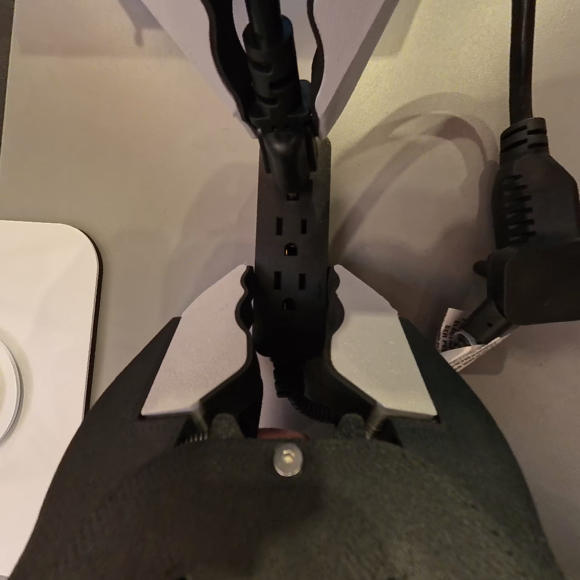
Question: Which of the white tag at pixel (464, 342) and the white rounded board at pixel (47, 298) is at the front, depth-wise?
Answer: The white tag, it seems.

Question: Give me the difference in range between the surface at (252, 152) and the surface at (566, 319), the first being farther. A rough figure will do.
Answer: by 5 cm

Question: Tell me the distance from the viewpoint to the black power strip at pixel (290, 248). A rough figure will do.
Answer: The depth is 13 cm.

